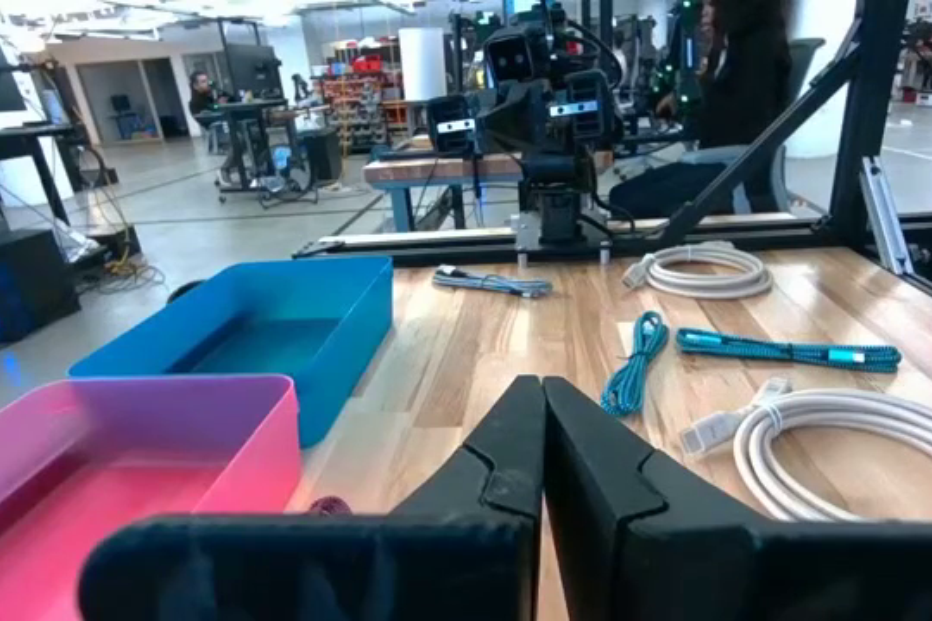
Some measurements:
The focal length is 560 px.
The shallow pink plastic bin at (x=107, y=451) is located 41cm from the end effector's fingertips.
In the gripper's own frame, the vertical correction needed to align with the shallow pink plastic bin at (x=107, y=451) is 17cm down.
